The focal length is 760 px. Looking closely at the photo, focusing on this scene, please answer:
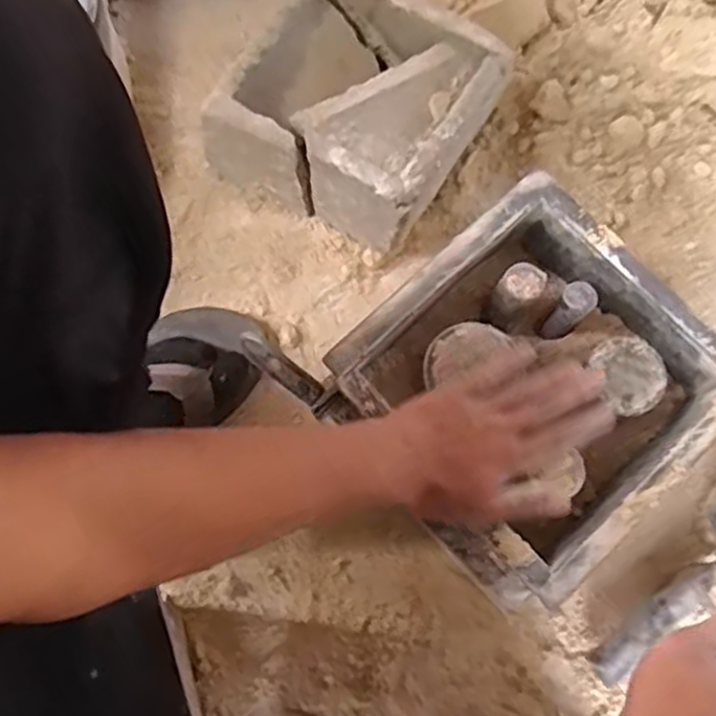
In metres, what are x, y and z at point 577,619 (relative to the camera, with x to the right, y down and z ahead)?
(0.182, 0.219, 0.648)

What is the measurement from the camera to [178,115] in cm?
75.7

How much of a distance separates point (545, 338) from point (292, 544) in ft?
0.908

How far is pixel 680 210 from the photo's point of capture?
75.1 centimetres

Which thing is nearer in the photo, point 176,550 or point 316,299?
point 176,550

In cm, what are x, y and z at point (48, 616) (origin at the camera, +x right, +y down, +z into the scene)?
(-12.3, 10.3, 29.4)

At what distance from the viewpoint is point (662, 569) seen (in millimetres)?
660

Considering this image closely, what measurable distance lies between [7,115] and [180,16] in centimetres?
62.2

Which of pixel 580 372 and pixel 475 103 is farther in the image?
pixel 475 103

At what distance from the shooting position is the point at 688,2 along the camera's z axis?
0.728m

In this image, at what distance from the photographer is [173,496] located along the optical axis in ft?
1.066

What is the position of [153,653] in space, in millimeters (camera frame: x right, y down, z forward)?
(-138, 199, 501)

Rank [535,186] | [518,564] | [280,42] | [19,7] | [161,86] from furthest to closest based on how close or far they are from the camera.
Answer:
[161,86] → [280,42] → [535,186] → [518,564] → [19,7]

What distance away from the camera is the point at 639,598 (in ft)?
2.142

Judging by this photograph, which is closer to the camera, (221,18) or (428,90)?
(428,90)

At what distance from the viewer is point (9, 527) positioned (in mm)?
261

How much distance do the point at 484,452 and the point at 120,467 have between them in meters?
0.280

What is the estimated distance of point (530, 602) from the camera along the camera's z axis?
642mm

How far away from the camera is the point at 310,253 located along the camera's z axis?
28.34 inches

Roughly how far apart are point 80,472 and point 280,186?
0.451 m

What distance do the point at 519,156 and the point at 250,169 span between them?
26.6cm

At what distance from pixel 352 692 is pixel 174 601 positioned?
0.166 metres

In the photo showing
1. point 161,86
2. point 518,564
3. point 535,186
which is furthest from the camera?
point 161,86
